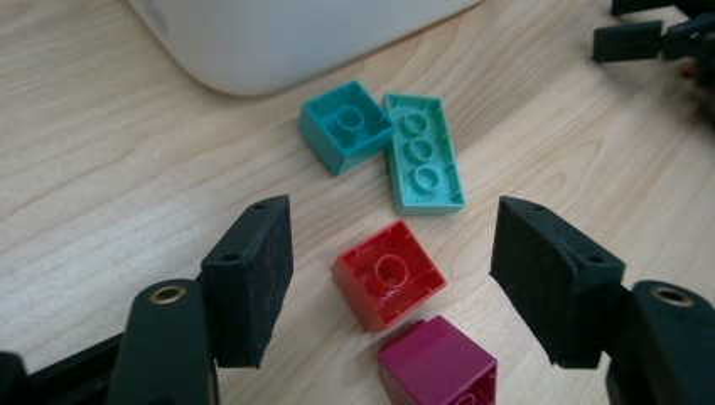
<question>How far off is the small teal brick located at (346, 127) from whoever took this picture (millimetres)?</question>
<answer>173 mm</answer>
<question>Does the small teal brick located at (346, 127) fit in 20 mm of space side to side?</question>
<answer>No</answer>
